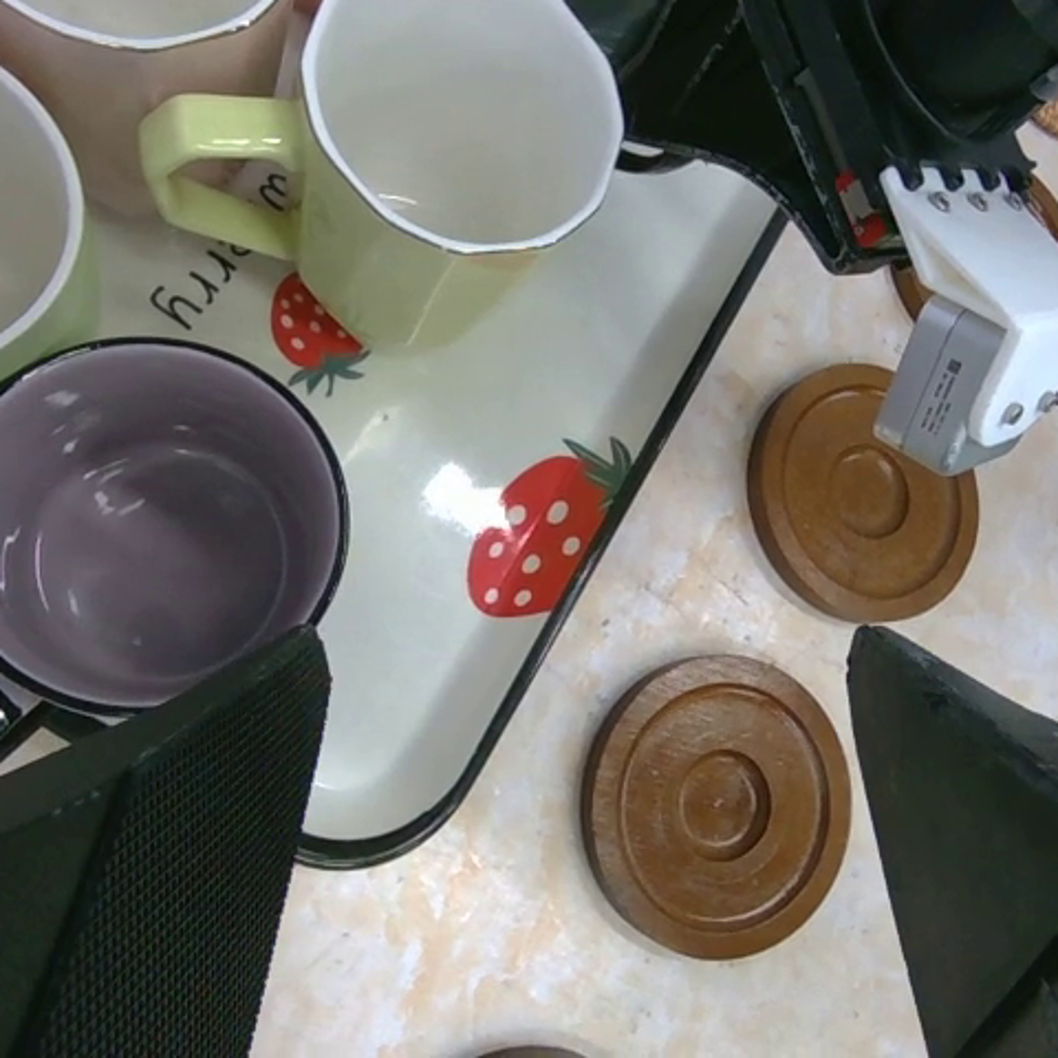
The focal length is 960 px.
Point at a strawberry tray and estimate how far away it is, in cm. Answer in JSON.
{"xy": [497, 430], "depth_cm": 34.8}
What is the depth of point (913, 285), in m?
0.425
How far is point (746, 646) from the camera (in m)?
0.376
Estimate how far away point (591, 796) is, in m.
0.334
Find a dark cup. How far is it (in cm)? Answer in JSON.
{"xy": [139, 508], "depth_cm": 29.3}
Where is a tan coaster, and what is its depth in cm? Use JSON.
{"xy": [717, 772], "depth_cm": 35.6}
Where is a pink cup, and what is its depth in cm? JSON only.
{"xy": [106, 56], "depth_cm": 20.9}
